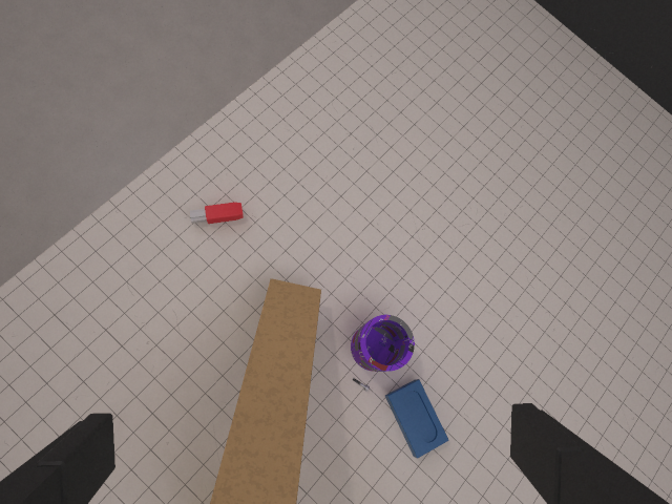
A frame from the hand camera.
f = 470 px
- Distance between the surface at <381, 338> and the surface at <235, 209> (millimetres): 195
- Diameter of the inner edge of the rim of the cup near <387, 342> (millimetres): 40
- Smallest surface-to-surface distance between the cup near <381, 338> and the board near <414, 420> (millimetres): 22
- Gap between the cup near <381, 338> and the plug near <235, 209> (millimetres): 163
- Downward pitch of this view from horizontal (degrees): 72
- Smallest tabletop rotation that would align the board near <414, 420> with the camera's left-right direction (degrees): 65
